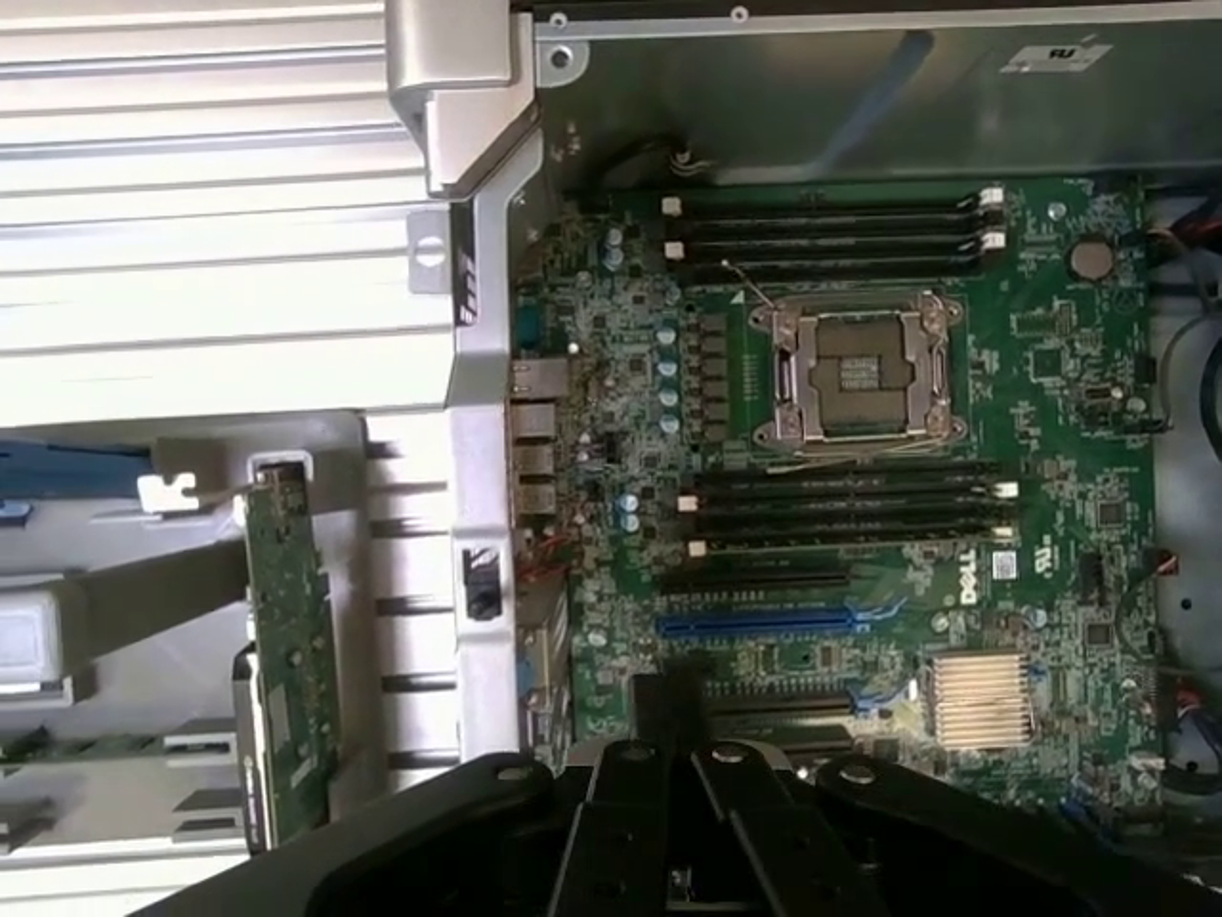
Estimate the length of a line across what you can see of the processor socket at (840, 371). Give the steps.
Actual size ≈ 8.0 cm
Endpoints: (775, 374), (947, 368)
Apparent size = √((947 − 775)² + (374 − 368)²) = 172 px
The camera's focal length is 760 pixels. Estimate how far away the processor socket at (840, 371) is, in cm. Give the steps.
Depth = focal length × actual size ÷ apparent size = 760 × 8.0 ÷ 172 = 35.3 cm
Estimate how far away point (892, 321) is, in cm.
35.4
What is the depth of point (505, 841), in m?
0.100
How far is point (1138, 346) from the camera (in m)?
0.358
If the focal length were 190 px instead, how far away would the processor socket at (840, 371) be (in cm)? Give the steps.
Depth = focal length × actual size ÷ apparent size = 190 × 8.0 ÷ 172 = 8.8 cm
